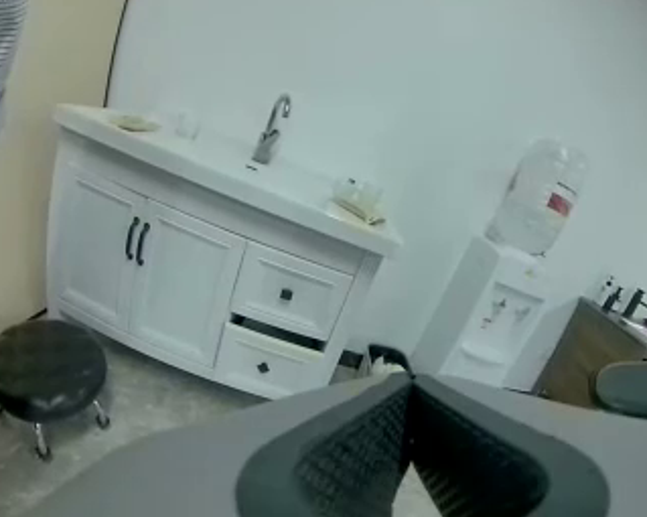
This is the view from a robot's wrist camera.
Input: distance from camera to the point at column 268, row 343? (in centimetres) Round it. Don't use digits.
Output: eighty-eight centimetres
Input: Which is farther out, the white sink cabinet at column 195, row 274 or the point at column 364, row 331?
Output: the point at column 364, row 331
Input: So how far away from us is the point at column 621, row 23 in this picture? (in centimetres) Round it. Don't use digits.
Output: seventy-four centimetres
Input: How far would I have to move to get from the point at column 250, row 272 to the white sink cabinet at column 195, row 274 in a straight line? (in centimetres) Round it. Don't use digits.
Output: fifteen centimetres
